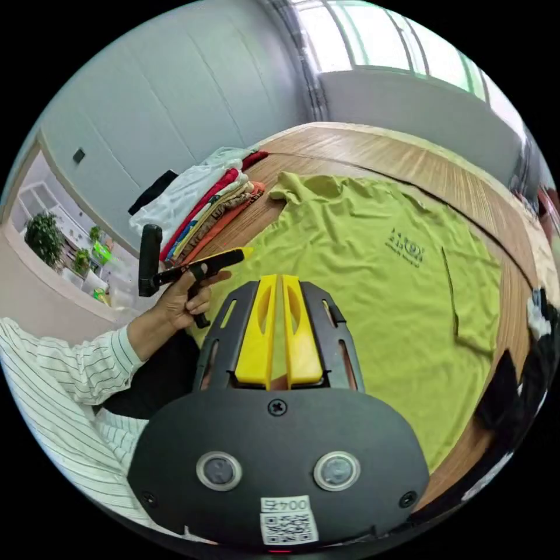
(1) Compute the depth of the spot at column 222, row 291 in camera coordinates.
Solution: around 0.322 m
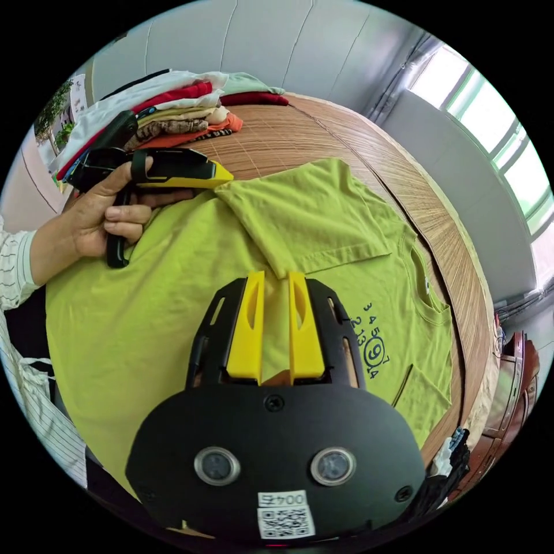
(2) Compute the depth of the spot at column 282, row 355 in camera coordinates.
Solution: around 0.136 m
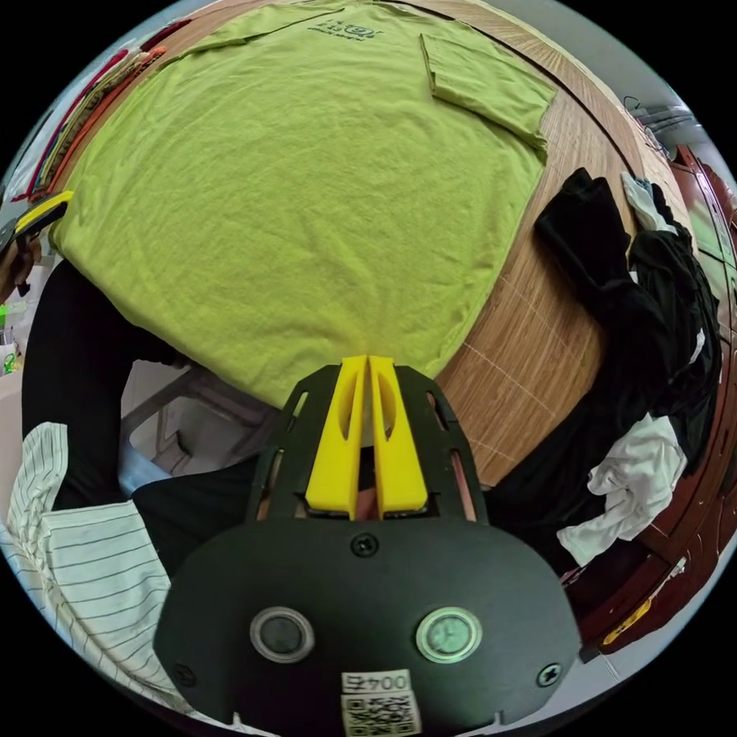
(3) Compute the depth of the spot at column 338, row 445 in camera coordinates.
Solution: around 0.074 m
